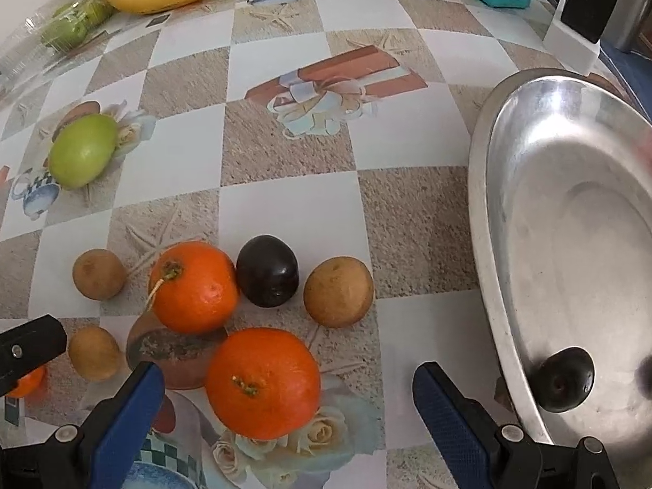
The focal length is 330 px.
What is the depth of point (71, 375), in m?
0.14
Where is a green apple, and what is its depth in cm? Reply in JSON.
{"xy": [82, 151], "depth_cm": 14.9}
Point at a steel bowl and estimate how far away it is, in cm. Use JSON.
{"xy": [495, 206], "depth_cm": 11.5}
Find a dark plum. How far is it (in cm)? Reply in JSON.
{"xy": [267, 271], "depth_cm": 11.7}
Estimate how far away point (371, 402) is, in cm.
11.7
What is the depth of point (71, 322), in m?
0.15
